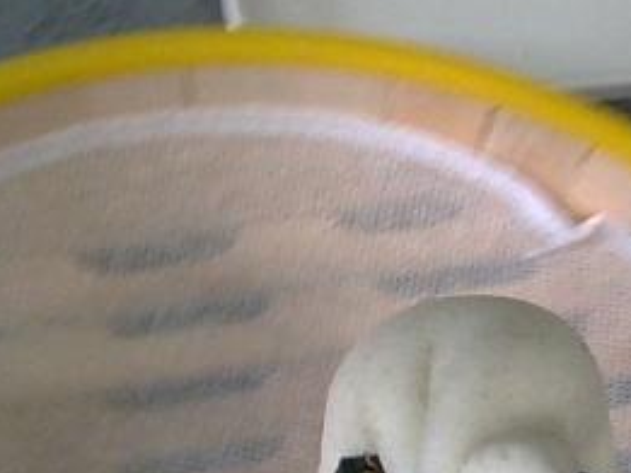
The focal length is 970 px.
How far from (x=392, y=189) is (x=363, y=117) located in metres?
0.015

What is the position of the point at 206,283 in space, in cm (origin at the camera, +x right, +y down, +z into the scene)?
(-1.9, 0.9, 17.7)

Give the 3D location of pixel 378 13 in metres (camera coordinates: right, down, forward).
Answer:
(0.016, -0.056, 0.248)

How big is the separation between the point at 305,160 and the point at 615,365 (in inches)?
2.63

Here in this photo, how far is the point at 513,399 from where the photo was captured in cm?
8.3

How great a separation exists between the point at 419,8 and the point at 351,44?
0.095 m

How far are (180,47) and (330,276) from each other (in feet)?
0.159

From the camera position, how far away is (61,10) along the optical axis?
0.244 meters

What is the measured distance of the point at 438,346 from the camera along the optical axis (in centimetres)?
9.0

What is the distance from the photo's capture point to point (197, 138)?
0.567 feet

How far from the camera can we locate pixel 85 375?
0.555ft

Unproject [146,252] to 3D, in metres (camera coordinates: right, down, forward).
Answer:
(-0.030, 0.003, 0.177)

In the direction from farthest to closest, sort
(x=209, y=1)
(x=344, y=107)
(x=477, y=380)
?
(x=209, y=1), (x=344, y=107), (x=477, y=380)

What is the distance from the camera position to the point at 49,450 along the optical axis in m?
0.163

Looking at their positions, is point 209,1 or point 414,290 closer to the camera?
point 414,290

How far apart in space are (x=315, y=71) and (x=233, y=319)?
0.152 feet

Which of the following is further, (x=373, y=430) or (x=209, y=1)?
(x=209, y=1)

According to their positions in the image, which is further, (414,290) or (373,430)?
(414,290)

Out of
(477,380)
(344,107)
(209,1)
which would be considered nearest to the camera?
(477,380)

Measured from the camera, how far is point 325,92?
16.7cm

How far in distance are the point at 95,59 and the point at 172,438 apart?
0.210 feet

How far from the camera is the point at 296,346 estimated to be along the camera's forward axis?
0.567 feet

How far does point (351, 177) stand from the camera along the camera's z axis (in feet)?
0.583
